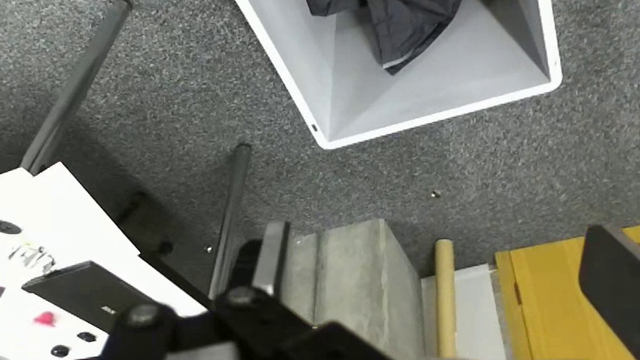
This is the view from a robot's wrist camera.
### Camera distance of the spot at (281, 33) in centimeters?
81 cm

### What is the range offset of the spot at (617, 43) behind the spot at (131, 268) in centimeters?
27 cm

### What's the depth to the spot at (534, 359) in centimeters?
211 cm

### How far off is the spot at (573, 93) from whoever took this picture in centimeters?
173 cm

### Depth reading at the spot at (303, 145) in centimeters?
198 cm

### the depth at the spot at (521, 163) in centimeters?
200 cm

